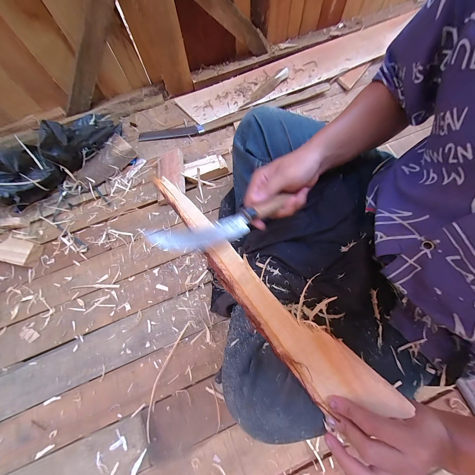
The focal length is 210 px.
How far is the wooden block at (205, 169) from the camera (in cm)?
60.2
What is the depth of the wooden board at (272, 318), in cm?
23.9
